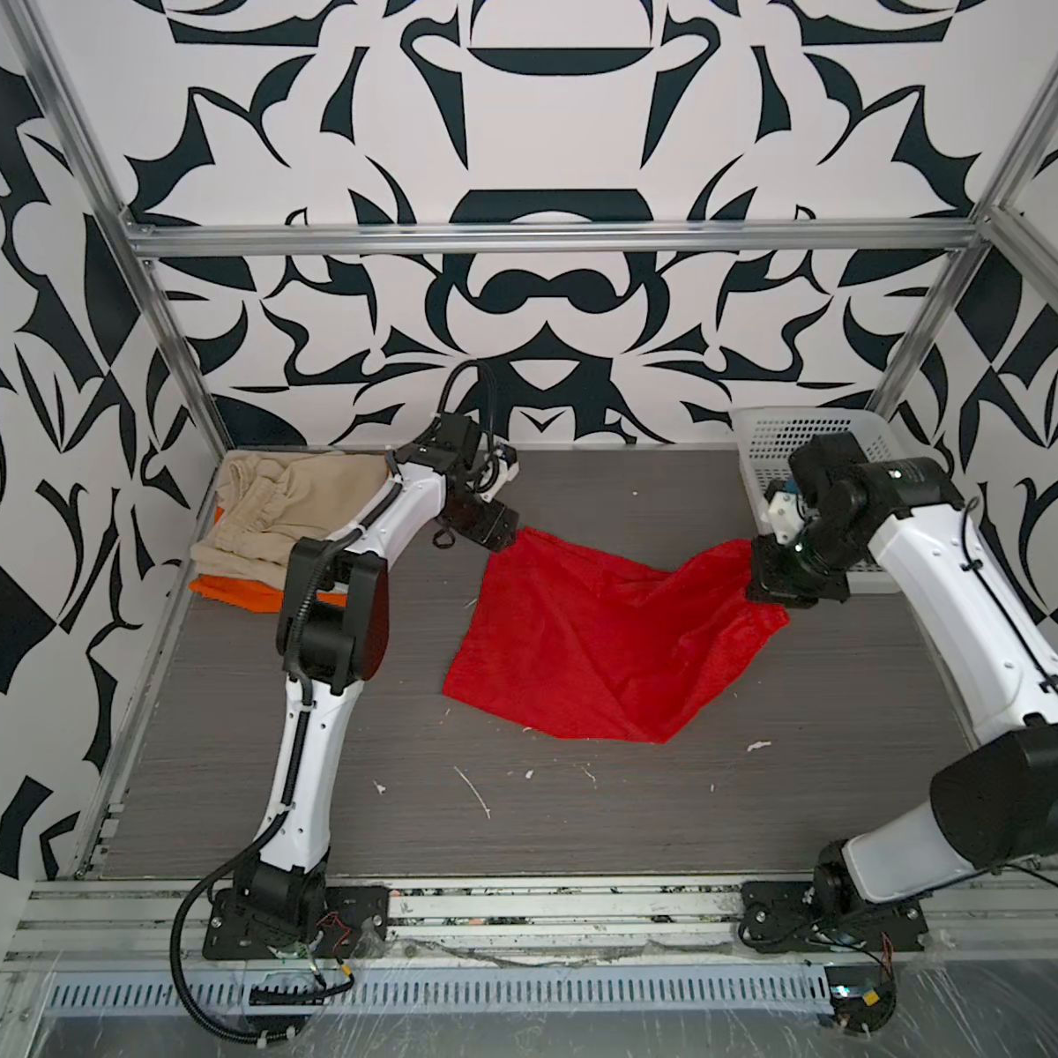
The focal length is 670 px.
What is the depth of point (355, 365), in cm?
115.1
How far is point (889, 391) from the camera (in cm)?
117.5
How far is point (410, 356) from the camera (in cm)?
113.4
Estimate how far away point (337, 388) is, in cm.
119.1
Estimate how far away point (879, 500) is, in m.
0.544
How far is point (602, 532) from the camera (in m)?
1.074
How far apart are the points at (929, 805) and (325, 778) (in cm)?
52.1
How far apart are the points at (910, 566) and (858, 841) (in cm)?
30.5
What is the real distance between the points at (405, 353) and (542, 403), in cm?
25.9
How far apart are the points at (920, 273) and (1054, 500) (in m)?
0.402
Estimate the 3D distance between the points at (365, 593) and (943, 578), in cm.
49.8
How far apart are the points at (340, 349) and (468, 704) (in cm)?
62.7
